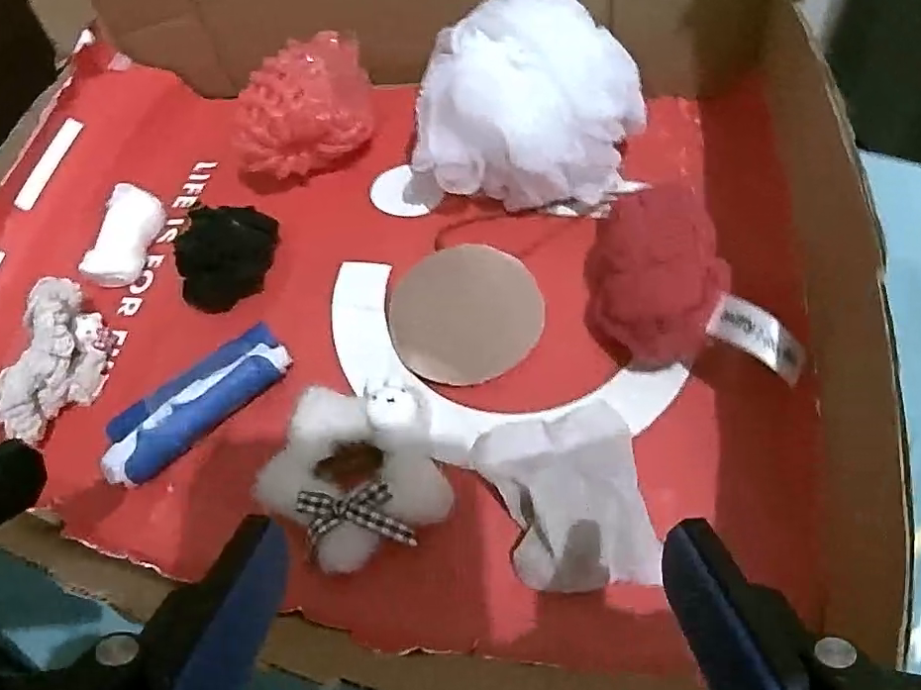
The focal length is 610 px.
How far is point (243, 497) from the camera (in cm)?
19.2
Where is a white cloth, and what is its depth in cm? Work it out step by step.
Pixel: (566, 474)
Edge pixels: (543, 421), (589, 590)
Size in pixels = sqrt((589 - 543)**2 + (590 - 421)**2) = 175 px
Actual size ~ 5.2 cm
Depth = focal length * actual size / size in pixels = 610 * 5.2 / 175 = 18.1 cm
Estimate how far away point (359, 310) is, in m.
0.223
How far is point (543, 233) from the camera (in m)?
0.234
